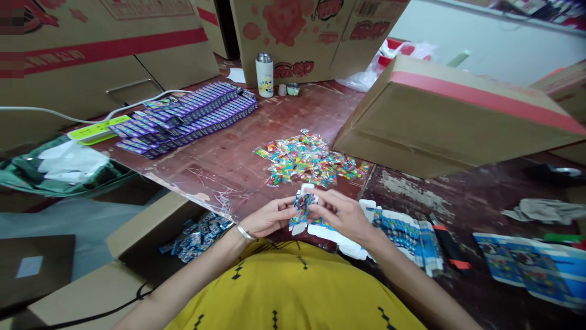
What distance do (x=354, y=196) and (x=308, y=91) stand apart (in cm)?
72.3

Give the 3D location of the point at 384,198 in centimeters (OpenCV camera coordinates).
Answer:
(28.4, 14.8, 46.4)

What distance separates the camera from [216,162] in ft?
1.474

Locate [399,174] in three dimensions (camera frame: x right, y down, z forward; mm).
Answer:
(379, 52, 530)

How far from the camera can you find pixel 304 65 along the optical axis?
0.682 metres

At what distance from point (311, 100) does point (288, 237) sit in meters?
0.759

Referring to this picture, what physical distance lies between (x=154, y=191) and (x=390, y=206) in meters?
1.363

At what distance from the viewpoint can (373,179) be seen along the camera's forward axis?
50.0cm

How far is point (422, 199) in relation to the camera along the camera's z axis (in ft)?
1.594

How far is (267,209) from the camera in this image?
0.297 metres

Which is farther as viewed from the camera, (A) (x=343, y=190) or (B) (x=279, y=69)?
(B) (x=279, y=69)

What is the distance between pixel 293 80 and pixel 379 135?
2.054 feet

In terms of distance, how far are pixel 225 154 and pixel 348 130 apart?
39.8 centimetres

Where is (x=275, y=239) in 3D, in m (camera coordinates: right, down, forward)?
(-0.052, 0.245, 0.354)

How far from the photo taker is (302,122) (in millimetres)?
614

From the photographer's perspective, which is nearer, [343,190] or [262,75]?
[343,190]

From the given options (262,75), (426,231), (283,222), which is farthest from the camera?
(262,75)

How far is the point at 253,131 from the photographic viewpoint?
538 millimetres

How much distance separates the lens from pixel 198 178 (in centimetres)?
41.3

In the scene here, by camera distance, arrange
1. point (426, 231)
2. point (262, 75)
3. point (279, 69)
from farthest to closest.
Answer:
point (279, 69), point (262, 75), point (426, 231)

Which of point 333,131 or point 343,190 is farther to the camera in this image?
point 333,131

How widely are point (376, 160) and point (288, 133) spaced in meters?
0.356

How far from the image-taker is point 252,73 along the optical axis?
59.3 centimetres
